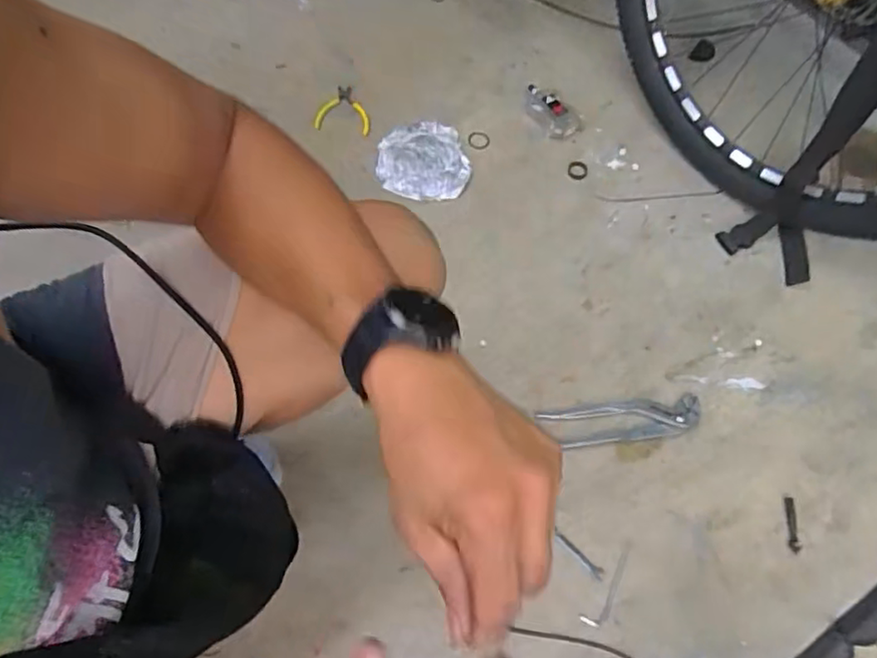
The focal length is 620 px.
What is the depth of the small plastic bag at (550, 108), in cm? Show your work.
Edges: (528, 84), (572, 135)
Real size ≈ 11.9 cm
Size in pixels = √((572 − 528)² + (135 − 84)²) = 67 px
Depth = focal length × real size ÷ size in pixels = 620 × 11.9 ÷ 67 = 110.1 cm
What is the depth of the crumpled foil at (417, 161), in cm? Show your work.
Edges: (375, 166), (471, 166)
Real size ≈ 16.4 cm
Size in pixels = 471 − 375 = 96 px
Depth = focal length × real size ÷ size in pixels = 620 × 16.4 ÷ 96 = 105.9 cm
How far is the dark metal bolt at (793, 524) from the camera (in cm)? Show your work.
Edges: (786, 495), (796, 554)
Real size ≈ 7.7 cm
Size in pixels = √((796 − 786)² + (554 − 495)²) = 60 px
Depth = focal length × real size ÷ size in pixels = 620 × 7.7 ÷ 60 = 79.6 cm
